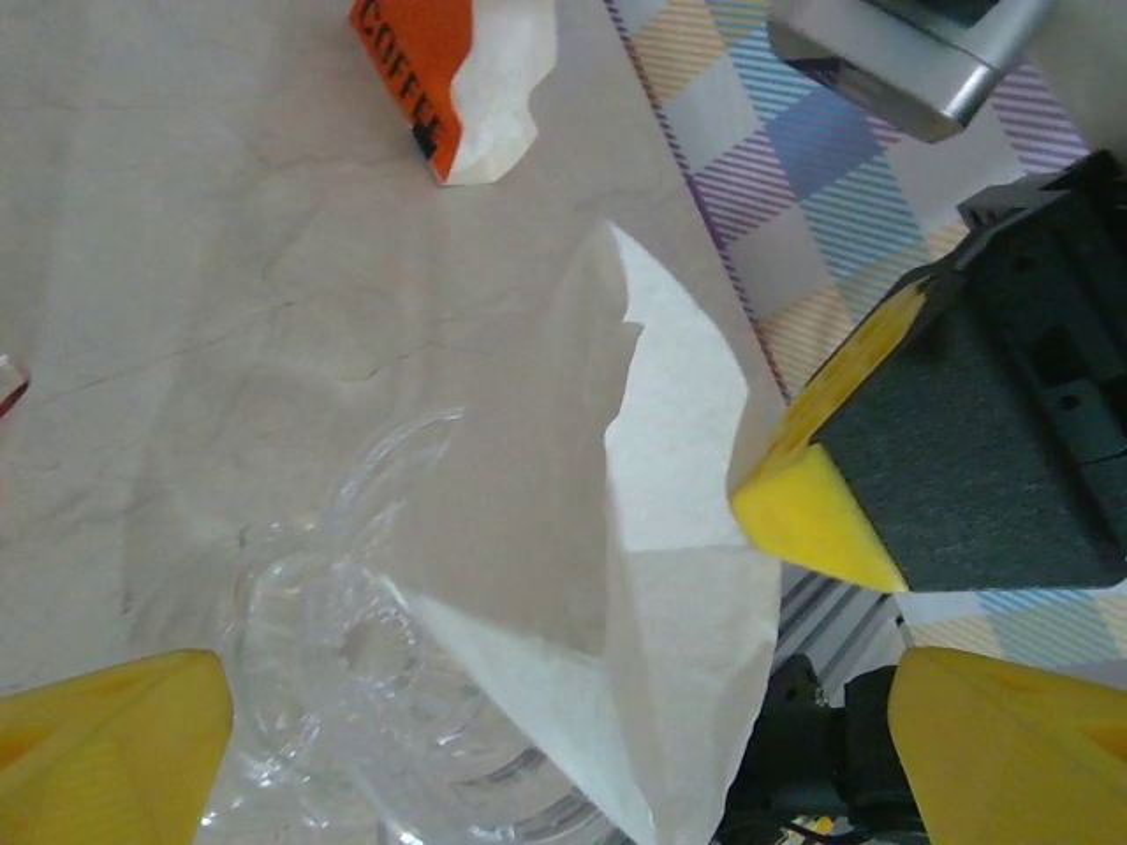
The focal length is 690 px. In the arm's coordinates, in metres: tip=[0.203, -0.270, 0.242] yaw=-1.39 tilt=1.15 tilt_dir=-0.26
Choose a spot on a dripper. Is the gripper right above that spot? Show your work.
Dripper: pixel (335, 650)
Going straight down, the gripper lands at: (112, 767)
Offset right in the image ~ 0.074 m
Offset up in the image ~ 0.048 m
Image right, in the arm's axes = (cos(yaw), sin(yaw)) = (cos(-1.39), sin(-1.39)) = (0.180, -0.984)
Image up, in the arm's axes = (-sin(yaw), cos(yaw)) = (0.984, 0.180)
Move = offset right * image right + offset up * image up = 0.074 * (0.180, -0.984) + 0.048 * (0.984, 0.180) = (0.061, -0.064) m
Target = tip + move = (0.203, -0.270) + (0.061, -0.064) = (0.264, -0.334) m
Distance to move = sqrt(0.061**2 + (-0.064)**2) = 0.088 m
Lined up (within 0.02 m)? 0.088 >= 0.02, so no
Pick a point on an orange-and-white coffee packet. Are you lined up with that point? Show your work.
Orange-and-white coffee packet: pixel (430, 71)
Going straight down, the gripper lands at: (112, 767)
Offset right in the image ~ 0.052 m
Offset up in the image ~ 0.372 m
Image right, in the arm's axes = (cos(yaw), sin(yaw)) = (cos(-1.39), sin(-1.39)) = (0.180, -0.984)
Image up, in the arm's axes = (-sin(yaw), cos(yaw)) = (0.984, 0.180)
Move = offset right * image right + offset up * image up = 0.052 * (0.180, -0.984) + 0.372 * (0.984, 0.180) = (0.375, 0.016) m
Target = tip + move = (0.203, -0.270) + (0.375, 0.016) = (0.578, -0.254) m
Distance to move = sqrt(0.375**2 + 0.016**2) = 0.375 m
Lined up (within 0.02 m)? 0.375 >= 0.02, so no
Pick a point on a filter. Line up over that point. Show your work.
Filter: pixel (687, 529)
Going straight down, the gripper lands at: (112, 767)
Offset right in the image ~ 0.056 m
Offset up in the image ~ 0.042 m
Image right, in the arm's axes = (cos(yaw), sin(yaw)) = (cos(-1.39), sin(-1.39)) = (0.180, -0.984)
Image up, in the arm's axes = (-sin(yaw), cos(yaw)) = (0.984, 0.180)
Move = offset right * image right + offset up * image up = 0.056 * (0.180, -0.984) + 0.042 * (0.984, 0.180) = (0.051, -0.048) m
Target = tip + move = (0.203, -0.270) + (0.051, -0.048) = (0.254, -0.318) m
Distance to move = sqrt(0.051**2 + (-0.048)**2) = 0.070 m
Lined up before moving (within 0.02 m)? 0.070 >= 0.02, so no
